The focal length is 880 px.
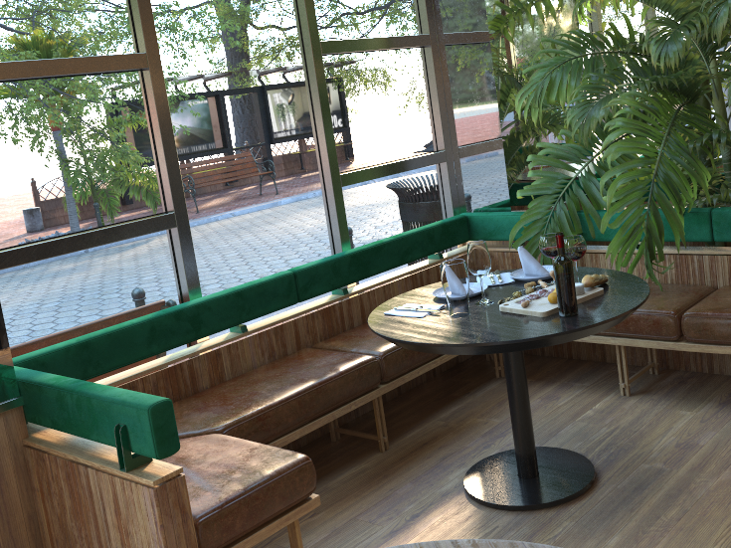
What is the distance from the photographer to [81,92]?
12.0ft

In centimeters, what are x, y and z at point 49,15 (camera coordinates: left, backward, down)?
(126, -355, -104)

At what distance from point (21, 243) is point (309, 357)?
1331mm

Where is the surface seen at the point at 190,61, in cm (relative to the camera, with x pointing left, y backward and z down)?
(80, -403, -97)

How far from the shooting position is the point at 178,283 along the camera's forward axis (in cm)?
404

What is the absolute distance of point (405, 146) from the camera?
201 inches

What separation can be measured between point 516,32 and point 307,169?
159 cm

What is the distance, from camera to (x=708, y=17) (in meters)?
4.08

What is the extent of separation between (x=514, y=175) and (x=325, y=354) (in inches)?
69.1

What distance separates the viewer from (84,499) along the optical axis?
113 inches

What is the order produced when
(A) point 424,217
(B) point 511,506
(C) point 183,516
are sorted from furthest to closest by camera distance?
(A) point 424,217
(B) point 511,506
(C) point 183,516

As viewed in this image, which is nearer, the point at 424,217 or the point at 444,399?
the point at 444,399

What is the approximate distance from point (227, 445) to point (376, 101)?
2.38 meters

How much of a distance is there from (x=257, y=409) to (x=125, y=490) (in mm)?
907

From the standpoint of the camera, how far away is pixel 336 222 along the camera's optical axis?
15.3 ft

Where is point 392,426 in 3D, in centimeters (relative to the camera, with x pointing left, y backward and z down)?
(-14, -442, 75)

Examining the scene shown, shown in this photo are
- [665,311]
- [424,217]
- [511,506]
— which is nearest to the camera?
[511,506]

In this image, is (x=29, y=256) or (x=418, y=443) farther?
(x=418, y=443)

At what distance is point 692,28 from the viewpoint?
159 inches

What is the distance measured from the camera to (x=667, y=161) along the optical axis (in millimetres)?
4239

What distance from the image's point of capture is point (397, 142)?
16.6ft

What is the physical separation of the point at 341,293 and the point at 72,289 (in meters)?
1.37

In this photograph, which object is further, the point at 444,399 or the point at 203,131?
the point at 444,399
